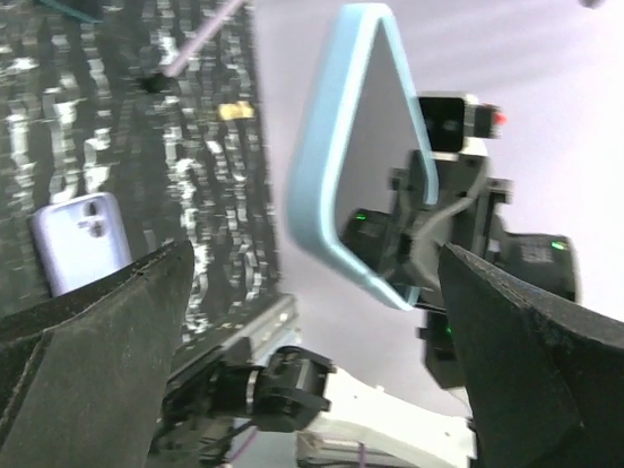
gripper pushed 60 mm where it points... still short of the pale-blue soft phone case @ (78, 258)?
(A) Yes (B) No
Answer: (A)
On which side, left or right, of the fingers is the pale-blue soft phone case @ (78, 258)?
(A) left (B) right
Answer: (A)
